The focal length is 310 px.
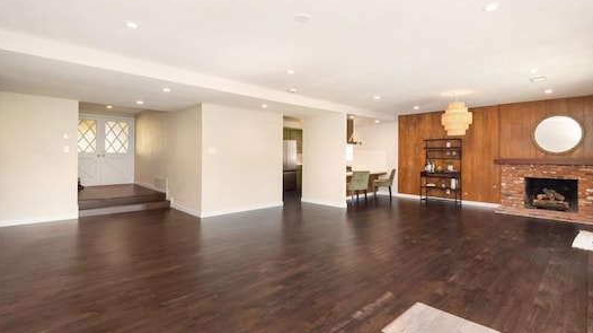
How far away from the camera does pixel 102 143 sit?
30.9ft

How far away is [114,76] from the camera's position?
4.29 m

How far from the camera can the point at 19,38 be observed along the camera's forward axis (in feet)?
11.2

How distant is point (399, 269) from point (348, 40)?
257 cm

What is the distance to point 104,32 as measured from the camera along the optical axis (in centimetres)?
327

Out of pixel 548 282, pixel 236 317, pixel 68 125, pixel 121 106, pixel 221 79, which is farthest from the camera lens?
pixel 121 106

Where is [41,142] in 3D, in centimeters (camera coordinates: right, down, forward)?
(-471, -45, 611)

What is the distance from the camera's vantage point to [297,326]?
228 cm

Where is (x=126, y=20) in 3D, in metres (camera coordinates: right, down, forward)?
(-1.57, -1.36, 2.98)

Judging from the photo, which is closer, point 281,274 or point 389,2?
point 389,2

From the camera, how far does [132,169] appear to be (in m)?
9.92

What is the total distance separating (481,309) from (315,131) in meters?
6.14

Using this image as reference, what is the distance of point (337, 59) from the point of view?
3.92 m

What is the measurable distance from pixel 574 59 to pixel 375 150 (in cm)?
619

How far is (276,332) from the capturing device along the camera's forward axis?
2.22 metres

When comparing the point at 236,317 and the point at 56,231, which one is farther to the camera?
the point at 56,231

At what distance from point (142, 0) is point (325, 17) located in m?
1.53

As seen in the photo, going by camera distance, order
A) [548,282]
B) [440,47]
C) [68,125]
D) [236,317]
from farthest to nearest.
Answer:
[68,125]
[440,47]
[548,282]
[236,317]

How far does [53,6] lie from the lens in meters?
2.75

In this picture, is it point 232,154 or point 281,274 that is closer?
point 281,274

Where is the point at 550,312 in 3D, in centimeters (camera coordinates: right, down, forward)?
(206, 118, 235)

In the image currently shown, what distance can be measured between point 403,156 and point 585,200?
14.0 feet

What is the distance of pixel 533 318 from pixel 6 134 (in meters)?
7.95
